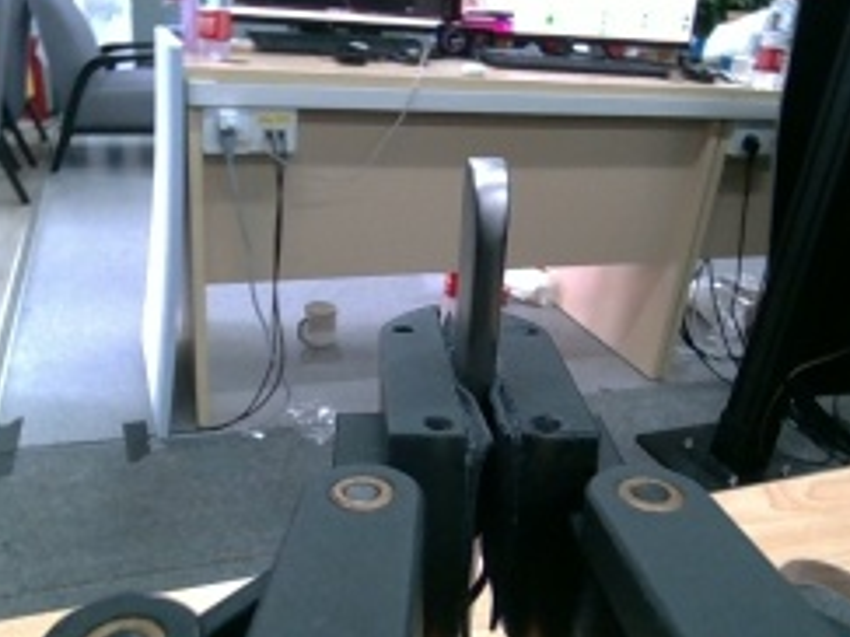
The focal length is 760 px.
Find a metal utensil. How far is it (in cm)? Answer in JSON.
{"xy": [480, 253], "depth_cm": 8.9}
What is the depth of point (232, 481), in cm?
146.9
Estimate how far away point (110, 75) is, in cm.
325.3
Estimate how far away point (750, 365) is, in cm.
150.8
